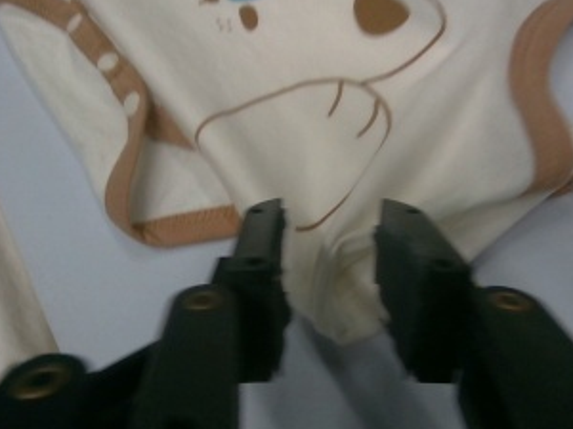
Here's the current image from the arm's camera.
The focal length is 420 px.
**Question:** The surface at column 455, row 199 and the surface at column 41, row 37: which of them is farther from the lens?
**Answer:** the surface at column 41, row 37

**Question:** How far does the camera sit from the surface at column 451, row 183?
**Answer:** about 4.0 in

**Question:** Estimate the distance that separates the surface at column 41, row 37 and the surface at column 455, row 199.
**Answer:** about 7.1 in

